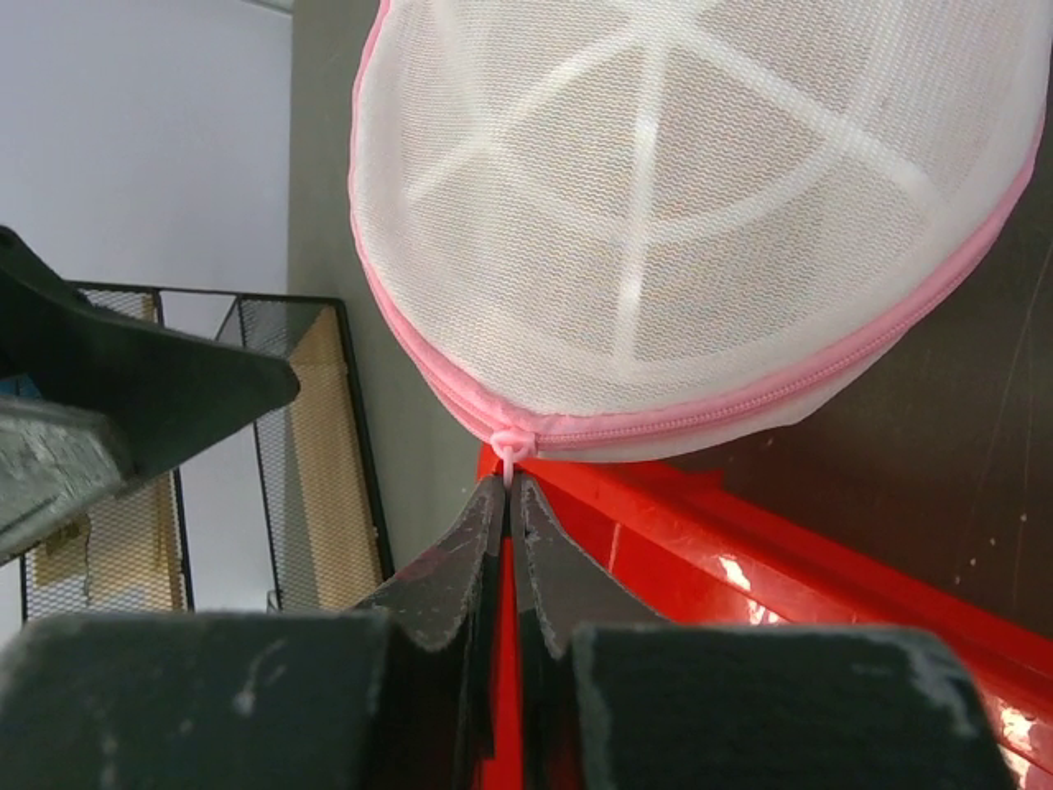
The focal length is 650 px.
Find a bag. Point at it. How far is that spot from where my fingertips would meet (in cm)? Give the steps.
Where the fingertips would meet: pixel (510, 488), depth ≈ 14.9 cm
Bag: pixel (649, 223), depth ≈ 13.5 cm
Forward = object depth - fingertip depth = 13.5 - 14.9 = -1.4 cm
Right of the fingertips ≈ 3.0 cm
Down from the fingertips ≈ -5.7 cm
Total distance = sqrt(forward^2 + right^2 + down^2) = sqrt((-1.4)^2 + 3.0^2 + (-5.7)^2) = 6.6 cm
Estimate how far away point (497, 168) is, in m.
0.149
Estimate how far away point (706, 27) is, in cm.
13.3
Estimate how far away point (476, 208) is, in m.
0.151
